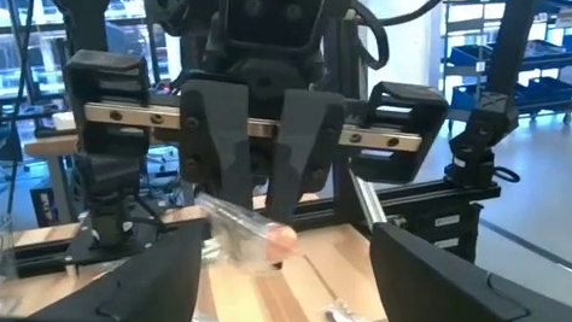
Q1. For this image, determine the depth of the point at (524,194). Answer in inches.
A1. Somewhere near 120.8in.

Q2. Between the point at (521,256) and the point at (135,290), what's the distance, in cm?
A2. Close to 256.0cm.

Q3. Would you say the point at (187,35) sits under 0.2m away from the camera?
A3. nope

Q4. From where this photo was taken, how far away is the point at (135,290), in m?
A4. It's roughly 0.064m from the lens.

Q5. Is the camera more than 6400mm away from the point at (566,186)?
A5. nope

